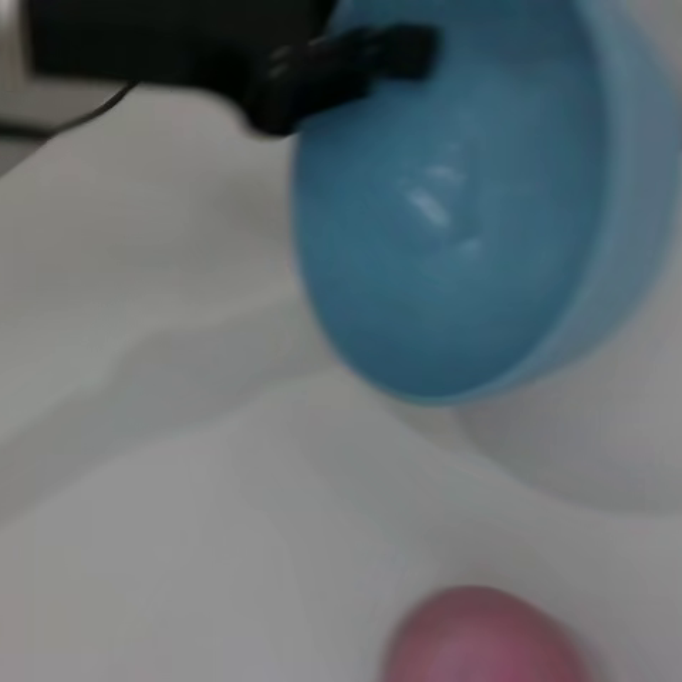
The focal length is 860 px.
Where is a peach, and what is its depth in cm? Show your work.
Position in the image: (490, 647)
Endpoints: (394, 634), (569, 634)
Size in the image = 569 − 394 = 175 px
Real size ≈ 5.9 cm
Distance = focal length × real size ÷ size in the image = 860 × 5.9 ÷ 175 = 29.0 cm
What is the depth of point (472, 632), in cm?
28.9
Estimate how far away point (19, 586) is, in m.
0.404
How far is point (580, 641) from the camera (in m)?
0.287
